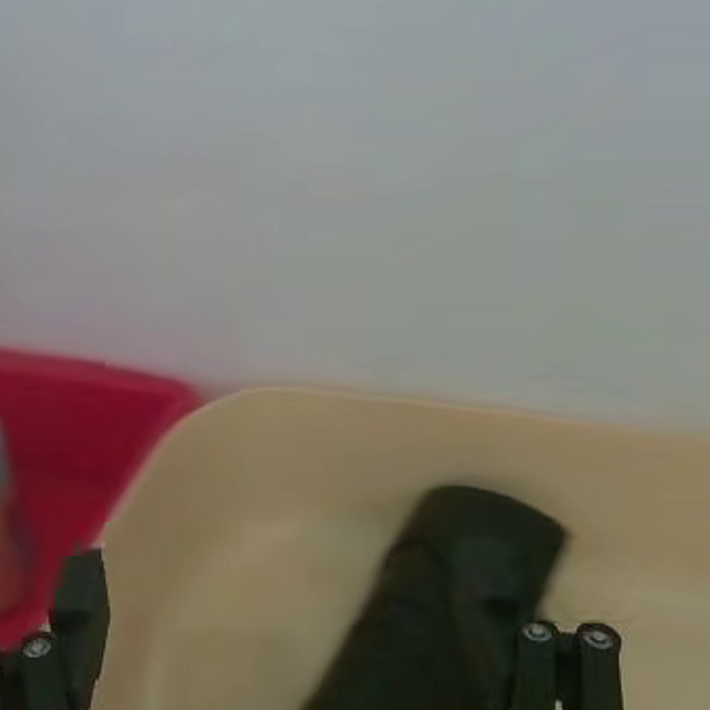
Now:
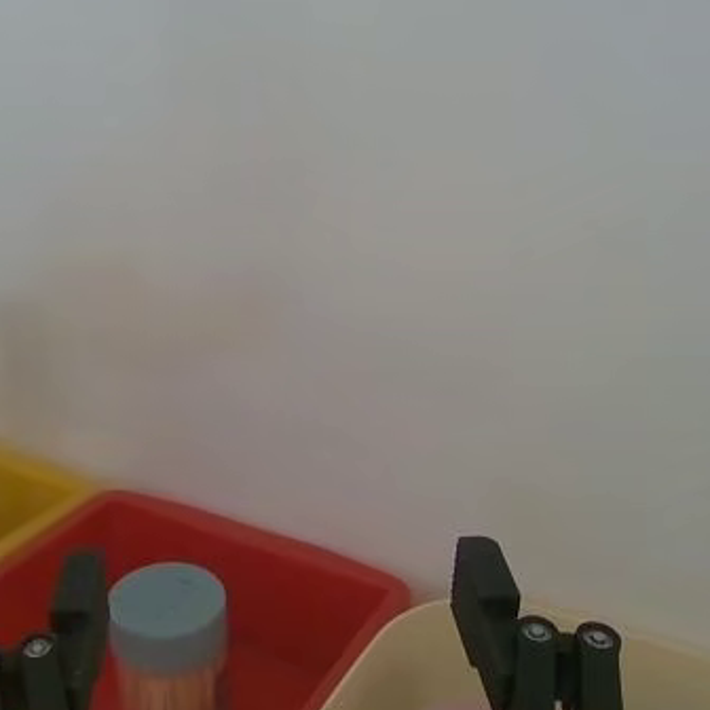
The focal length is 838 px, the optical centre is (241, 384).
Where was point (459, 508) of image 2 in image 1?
[230, 301]
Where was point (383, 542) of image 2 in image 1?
[161, 346]
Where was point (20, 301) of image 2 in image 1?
out of view
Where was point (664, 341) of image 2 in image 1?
[407, 100]
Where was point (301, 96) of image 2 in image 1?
out of view
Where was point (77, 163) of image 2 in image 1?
out of view
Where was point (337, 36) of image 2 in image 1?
out of view
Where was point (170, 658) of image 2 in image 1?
out of view
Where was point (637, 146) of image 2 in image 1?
out of view
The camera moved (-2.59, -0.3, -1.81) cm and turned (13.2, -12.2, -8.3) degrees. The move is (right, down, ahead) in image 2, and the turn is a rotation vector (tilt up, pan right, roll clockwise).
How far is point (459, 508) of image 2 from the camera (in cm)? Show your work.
In image 1: (230, 301)
Lens distortion: small
With the camera's turn undone = (230, 301) rotated by (-13.2, 12.2, 8.3) degrees = (409, 508)
Shift in x = 409 - 459 = -50 px
Pixels from centre = 409 - 241 = 168 px
Depth = (focal length × move right - pixels from centre × move ahead) / shift = (838 × (-2.59) - 168 × (-1.81)) / (-50) = (-2170.42 - (-304.08)) / (-50) = -1866.34 / (-50) = 37.3 cm
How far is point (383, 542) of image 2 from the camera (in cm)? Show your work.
In image 1: (161, 346)
Lens distortion: small
With the camera's turn undone = (161, 346) rotated by (-13.2, 12.2, 8.3) degrees = (333, 543)
Shift in x = 333 - 383 = -50 px
Pixels from centre = 333 - 241 = 92 px
Depth = (focal length × move right - pixels from centre × move ahead) / shift = (838 × (-2.59) - 92 × (-1.81)) / (-50) = (-2170.42 - (-166.52)) / (-50) = -2003.9 / (-50) = 40.1 cm
